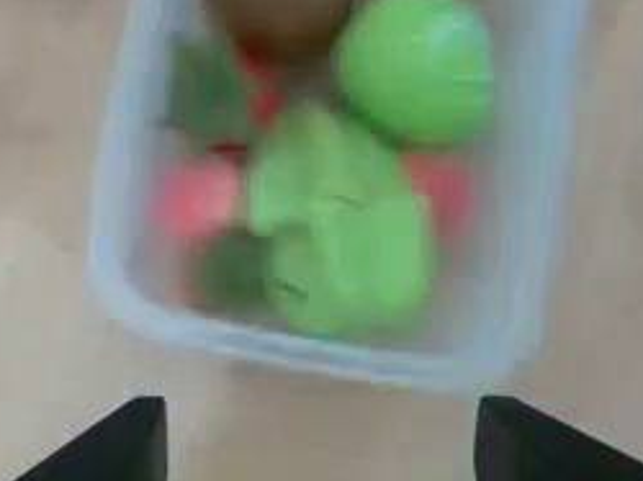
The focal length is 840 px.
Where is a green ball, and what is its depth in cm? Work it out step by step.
Location: (415, 45)
Edge pixels: (335, 64), (489, 64)
Apparent size = 489 - 335 = 154 px
True size ≈ 4.3 cm
Depth = focal length * true size / apparent size = 840 * 4.3 / 154 = 23.5 cm
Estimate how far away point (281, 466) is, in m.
0.26
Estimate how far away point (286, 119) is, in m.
0.24
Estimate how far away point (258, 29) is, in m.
0.24
